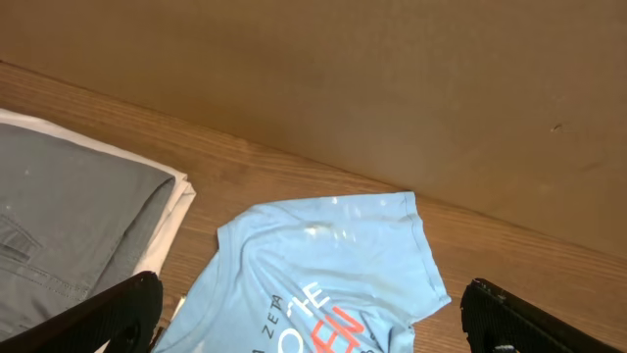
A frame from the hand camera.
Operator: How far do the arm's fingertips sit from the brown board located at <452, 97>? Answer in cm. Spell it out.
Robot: Thirty-two centimetres.
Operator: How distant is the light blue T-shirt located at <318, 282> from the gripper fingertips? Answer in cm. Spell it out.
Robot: Thirty-seven centimetres.
